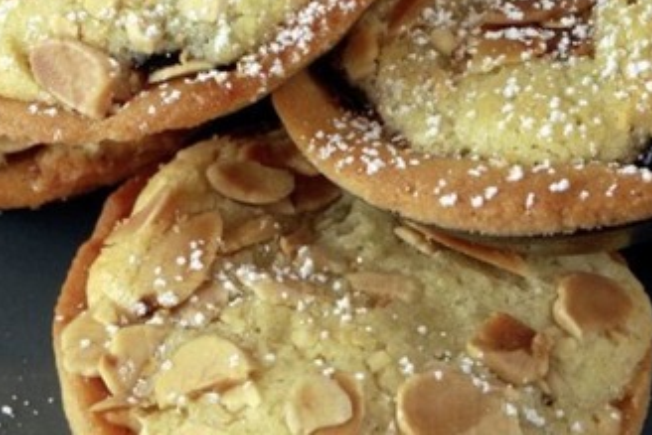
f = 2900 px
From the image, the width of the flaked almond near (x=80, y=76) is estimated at 0.01 m.
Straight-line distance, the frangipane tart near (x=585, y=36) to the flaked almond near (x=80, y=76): 0.07 m.
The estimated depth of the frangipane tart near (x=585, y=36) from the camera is 0.40 m.
